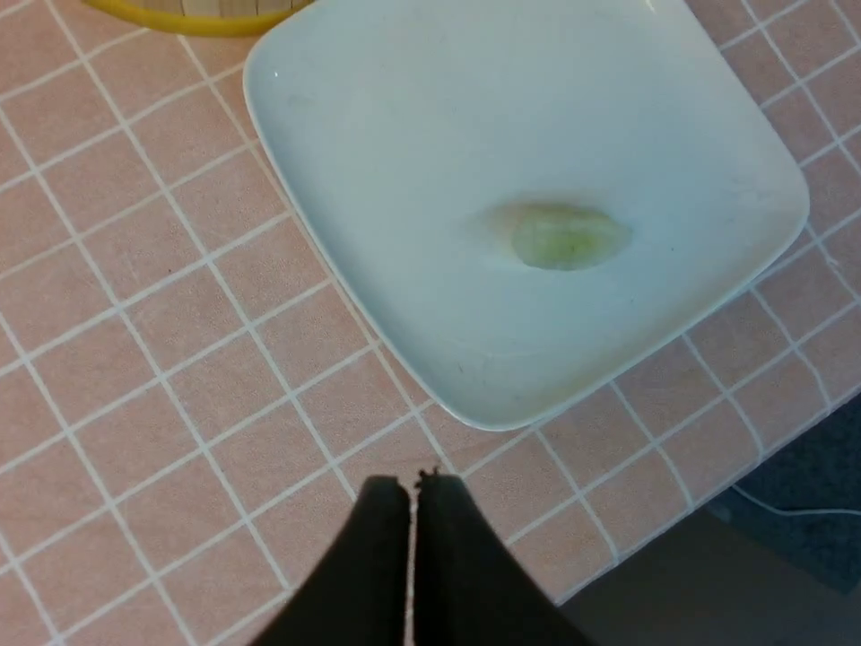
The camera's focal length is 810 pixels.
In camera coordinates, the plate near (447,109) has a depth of 16.6 in.
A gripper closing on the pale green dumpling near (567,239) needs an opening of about 1.3 in.
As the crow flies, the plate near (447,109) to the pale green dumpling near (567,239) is 3.7 in.
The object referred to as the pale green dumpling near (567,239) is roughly 2.3 in long.
